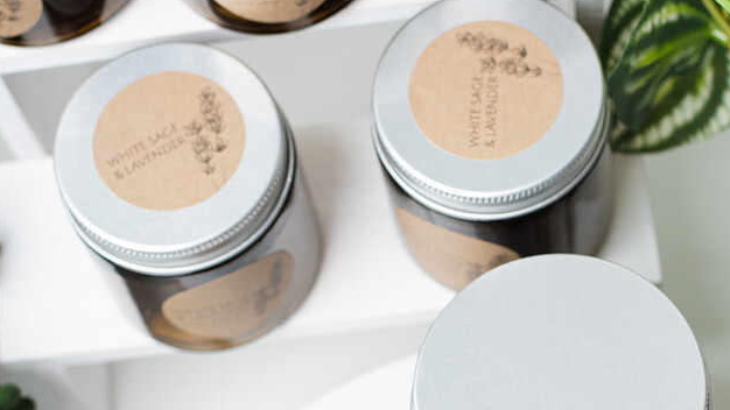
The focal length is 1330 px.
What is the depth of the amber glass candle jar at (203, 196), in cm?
50.5
